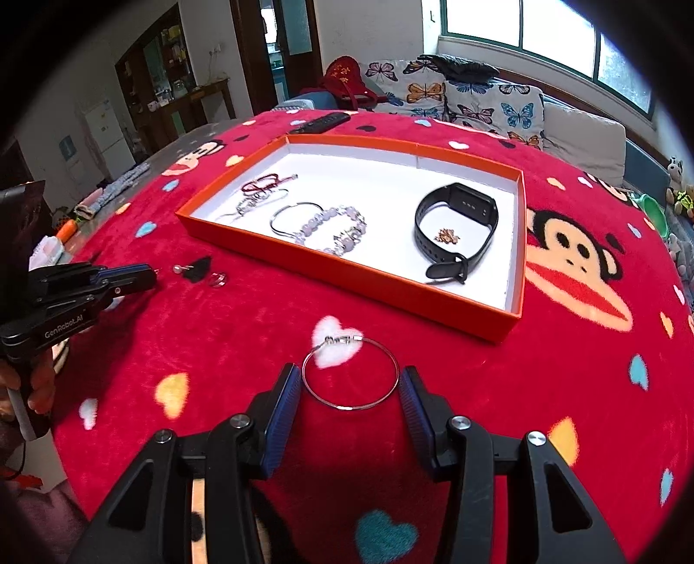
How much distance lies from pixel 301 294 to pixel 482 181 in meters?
0.217

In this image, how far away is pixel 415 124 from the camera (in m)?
0.370

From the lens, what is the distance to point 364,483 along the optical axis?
0.104 meters

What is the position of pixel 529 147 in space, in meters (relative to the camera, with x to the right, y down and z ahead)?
(0.315, -0.265, 0.327)

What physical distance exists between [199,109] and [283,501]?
11.576 feet

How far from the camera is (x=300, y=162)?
0.991 ft

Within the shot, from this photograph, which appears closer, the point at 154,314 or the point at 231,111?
the point at 154,314

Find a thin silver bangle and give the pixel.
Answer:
(350, 375)

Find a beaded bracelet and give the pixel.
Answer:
(334, 228)

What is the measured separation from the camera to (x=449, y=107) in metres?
1.196

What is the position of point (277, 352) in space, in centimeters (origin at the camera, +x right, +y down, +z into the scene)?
(-4.2, 3.1, 15.1)

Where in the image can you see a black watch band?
(456,216)

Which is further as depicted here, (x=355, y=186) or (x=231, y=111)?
(x=231, y=111)

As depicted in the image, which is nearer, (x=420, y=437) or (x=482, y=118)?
(x=420, y=437)

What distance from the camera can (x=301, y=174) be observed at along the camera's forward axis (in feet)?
0.914

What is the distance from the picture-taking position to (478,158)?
0.220m

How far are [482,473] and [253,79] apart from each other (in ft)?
9.559

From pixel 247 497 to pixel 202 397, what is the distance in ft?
0.354

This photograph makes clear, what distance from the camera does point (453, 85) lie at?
1.083 m

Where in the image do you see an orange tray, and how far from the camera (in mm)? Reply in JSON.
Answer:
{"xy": [347, 270], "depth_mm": 152}

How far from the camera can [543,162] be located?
11.55 inches
